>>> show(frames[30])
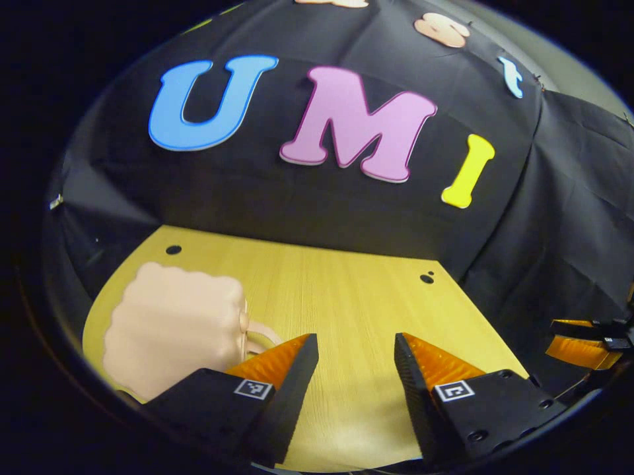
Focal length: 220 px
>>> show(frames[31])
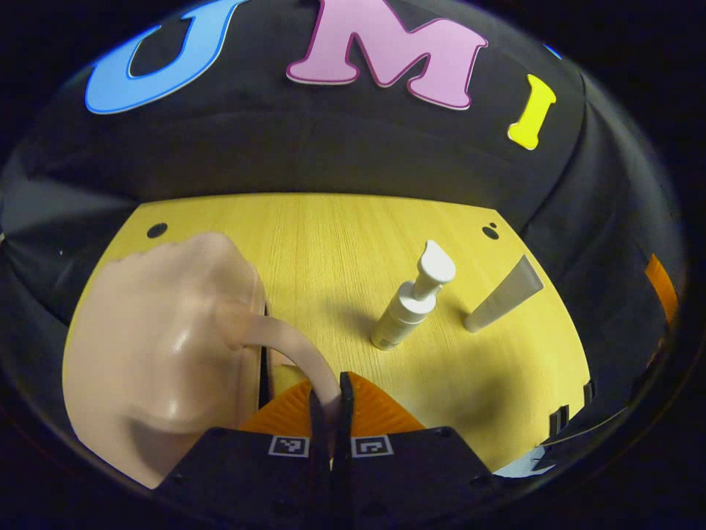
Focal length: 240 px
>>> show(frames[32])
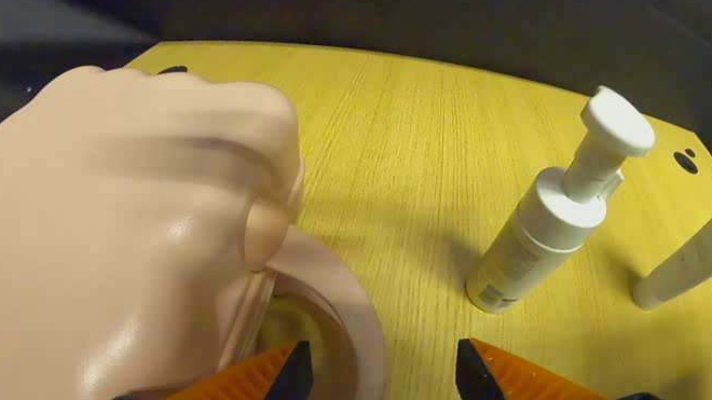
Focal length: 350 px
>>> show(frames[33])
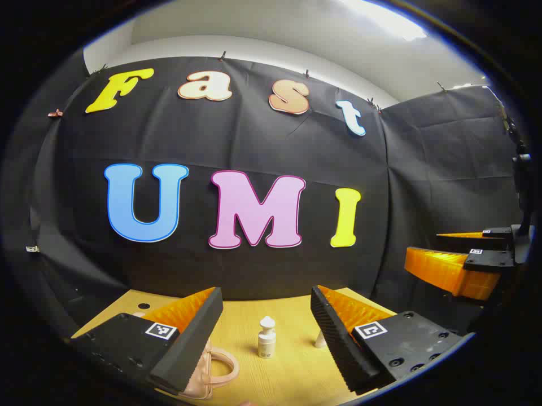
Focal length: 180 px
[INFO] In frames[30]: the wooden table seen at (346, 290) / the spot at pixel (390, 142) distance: 458 mm
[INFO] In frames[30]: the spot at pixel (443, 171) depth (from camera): 505 mm
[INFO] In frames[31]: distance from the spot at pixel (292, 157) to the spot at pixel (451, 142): 354 mm
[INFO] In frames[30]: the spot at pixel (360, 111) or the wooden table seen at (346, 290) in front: the spot at pixel (360, 111)
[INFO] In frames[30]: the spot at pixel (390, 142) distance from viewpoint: 453 mm
